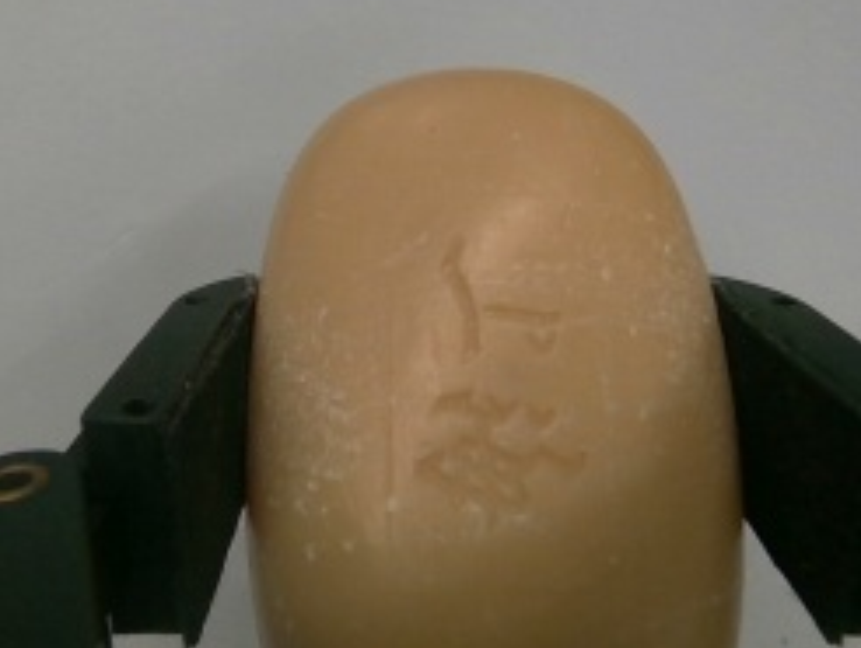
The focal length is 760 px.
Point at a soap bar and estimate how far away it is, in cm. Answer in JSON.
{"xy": [495, 464], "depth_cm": 7.2}
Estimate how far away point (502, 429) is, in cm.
7.3
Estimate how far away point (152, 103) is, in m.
0.187
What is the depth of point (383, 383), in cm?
7.6
